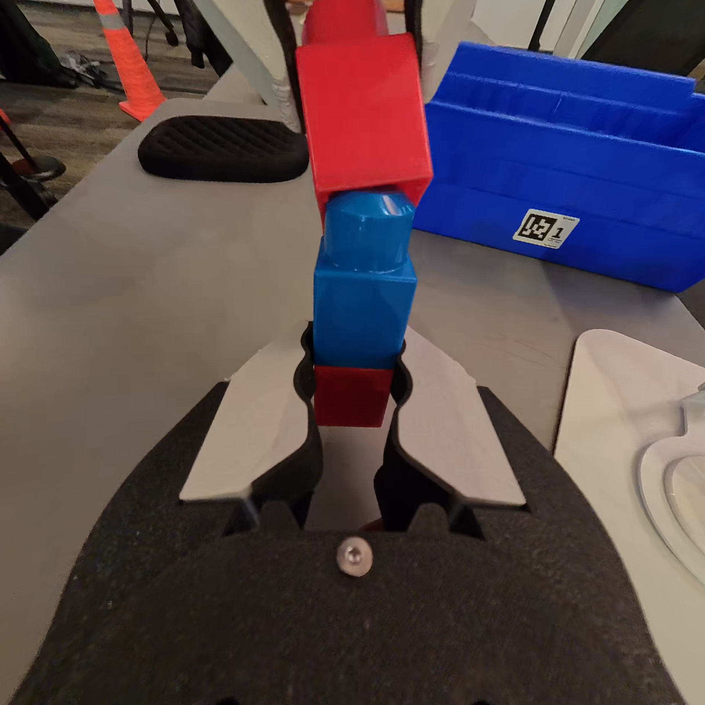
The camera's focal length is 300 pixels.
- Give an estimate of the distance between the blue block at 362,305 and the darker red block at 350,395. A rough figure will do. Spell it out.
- forty-three millimetres
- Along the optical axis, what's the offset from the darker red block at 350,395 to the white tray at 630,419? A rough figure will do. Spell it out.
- sixty-eight millimetres
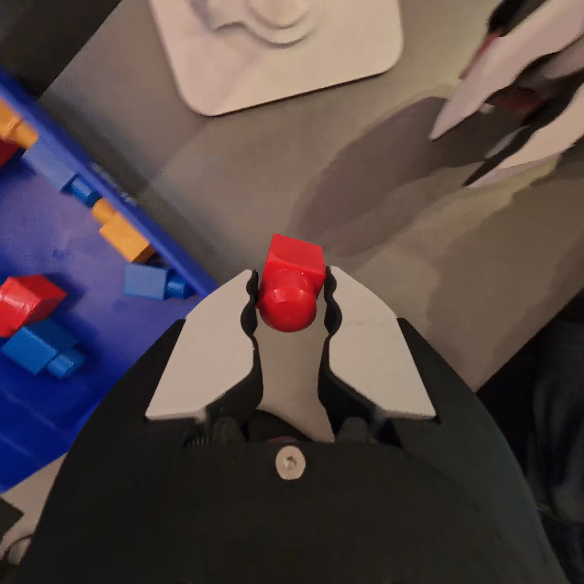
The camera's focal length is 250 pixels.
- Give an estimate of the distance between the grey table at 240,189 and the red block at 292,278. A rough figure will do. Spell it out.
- one hundred eighty-three millimetres
